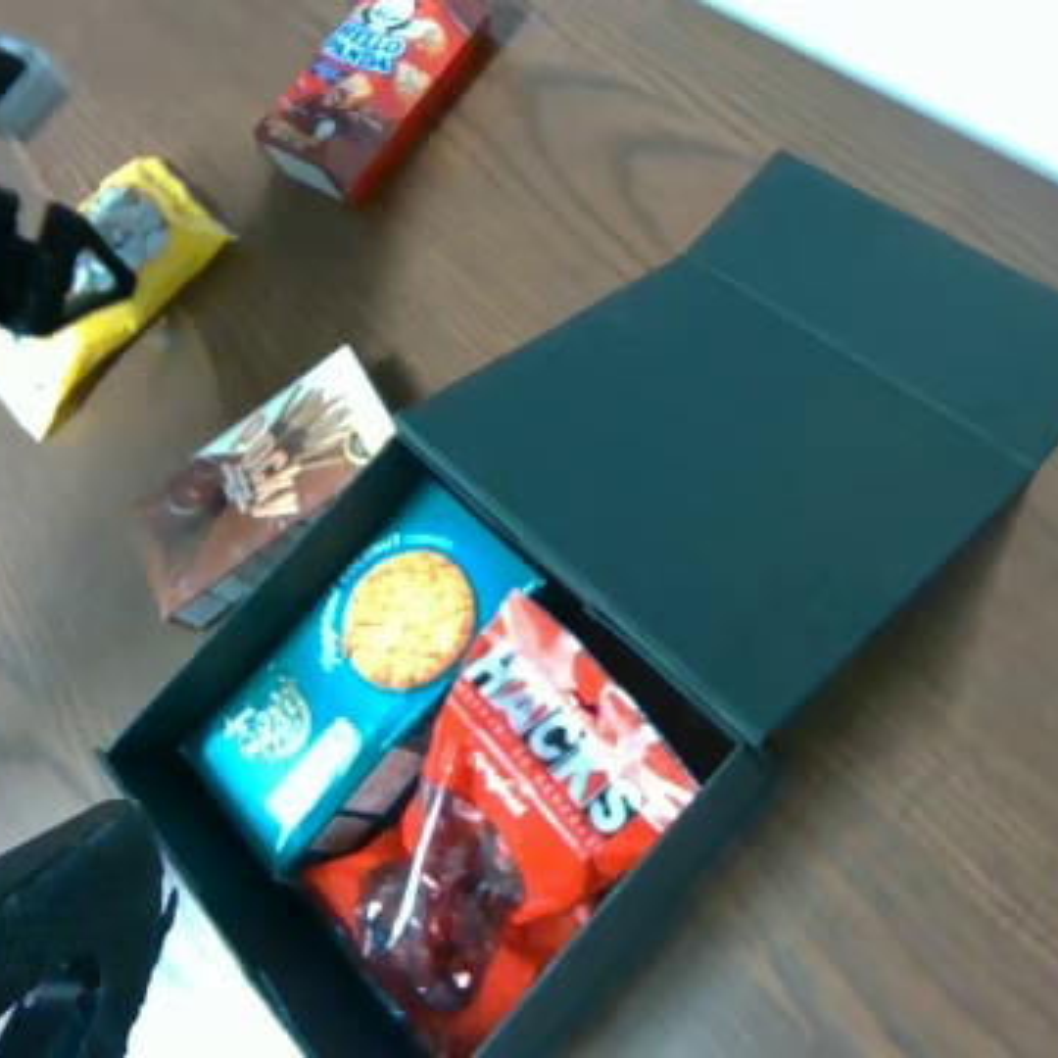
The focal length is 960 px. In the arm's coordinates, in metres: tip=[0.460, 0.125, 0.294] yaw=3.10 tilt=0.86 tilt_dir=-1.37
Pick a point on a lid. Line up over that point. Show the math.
Lid: at (724, 451)
Going straight down, the gripper lands at: (821, 912)
Error right in the picture ≈ -0.024 m
Error up in the picture ≈ 0.177 m
Picture right, in the arm's axes = (cos(yaw), sin(yaw)) = (cos(3.10), sin(3.10)) = (-0.999, 0.042)
Picture up, in the arm's axes = (-sin(yaw), cos(yaw)) = (-0.042, -0.999)
Move = error right × picture right + error up × picture up = -0.024 × (-0.999, 0.042) + 0.177 × (-0.042, -0.999) = (0.017, -0.178) m
New position = tip + move = (0.460, 0.125) + (0.017, -0.178) = (0.477, -0.053) m
Length of the move = √(0.017² + (-0.178)²) = 0.179 m
Lined up already (within 0.02 m)? 0.179 ≥ 0.02, so no
